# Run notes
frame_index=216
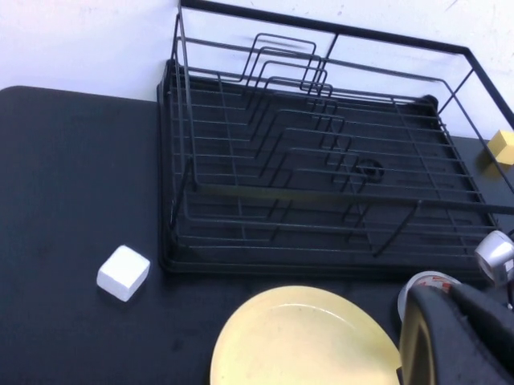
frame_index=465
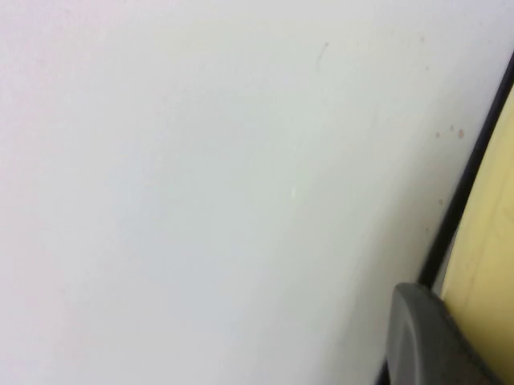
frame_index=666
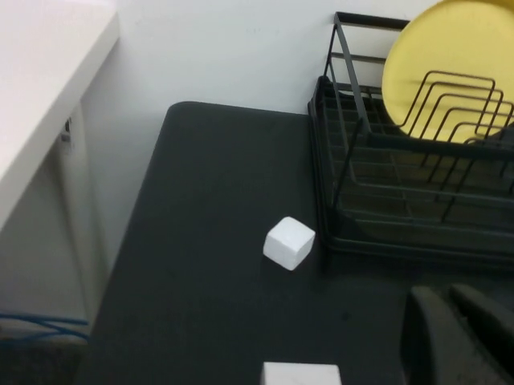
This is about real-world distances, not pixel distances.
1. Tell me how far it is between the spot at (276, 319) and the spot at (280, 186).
7 inches
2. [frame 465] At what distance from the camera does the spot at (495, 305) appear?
4 inches
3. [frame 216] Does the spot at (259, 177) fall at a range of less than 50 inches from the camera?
yes
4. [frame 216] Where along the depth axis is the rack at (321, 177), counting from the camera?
26 inches
